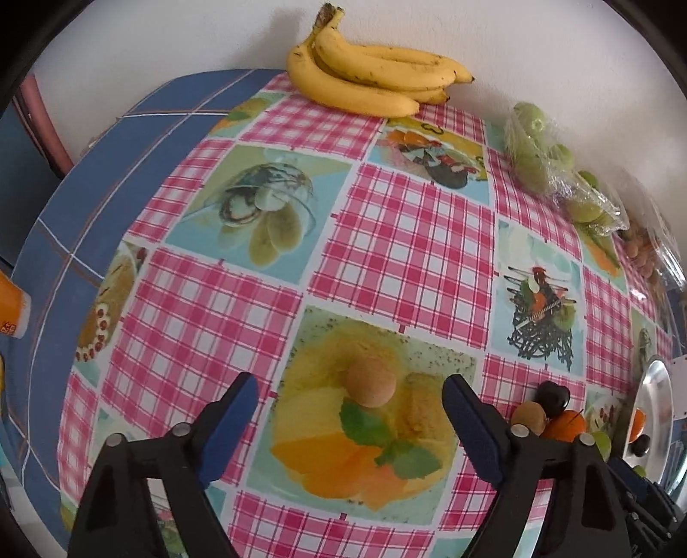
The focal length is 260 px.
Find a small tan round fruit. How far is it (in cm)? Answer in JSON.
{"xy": [370, 380], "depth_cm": 12.6}
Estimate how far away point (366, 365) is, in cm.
13.2
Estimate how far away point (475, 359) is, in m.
0.155
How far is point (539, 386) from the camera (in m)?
0.145
